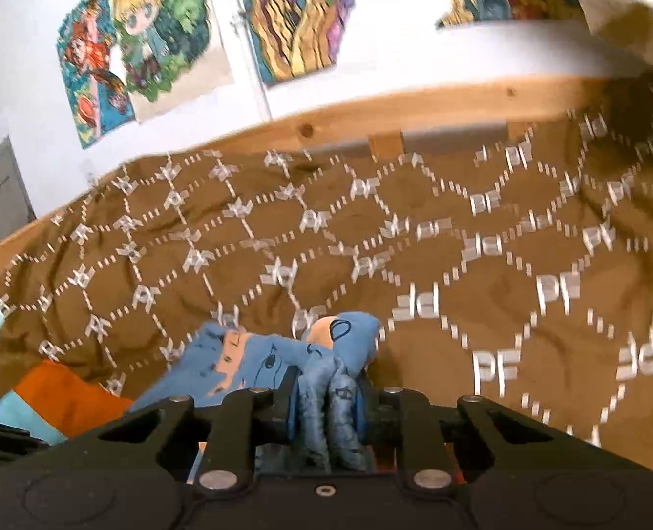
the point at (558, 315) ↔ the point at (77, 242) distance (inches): 20.6
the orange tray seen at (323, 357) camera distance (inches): orange tray not found
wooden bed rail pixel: (420, 112)
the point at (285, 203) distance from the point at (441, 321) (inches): 10.8
